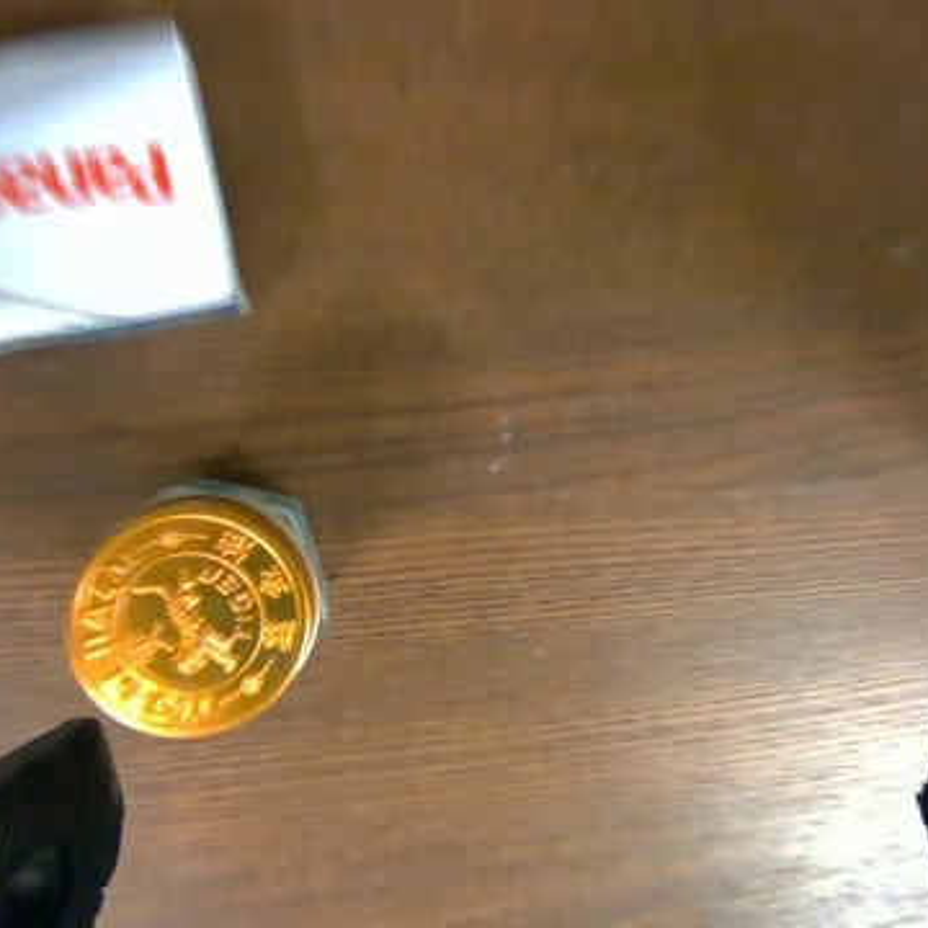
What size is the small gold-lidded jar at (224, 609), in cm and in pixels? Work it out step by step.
Real span ≈ 4.1 cm
Edges: (70, 609), (326, 609)
Span in pixels = 326 - 70 = 256 px
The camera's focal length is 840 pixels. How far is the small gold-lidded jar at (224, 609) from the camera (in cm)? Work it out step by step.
Distance from the camera = focal length * real span / span in pixels = 840 * 4.1 / 256 = 13.5 cm
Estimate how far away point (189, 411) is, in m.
0.185
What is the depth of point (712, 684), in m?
0.216
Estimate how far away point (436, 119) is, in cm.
19.5
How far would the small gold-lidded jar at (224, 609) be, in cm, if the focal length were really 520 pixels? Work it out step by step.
Distance from the camera = focal length * real span / span in pixels = 520 * 4.1 / 256 = 8.3 cm
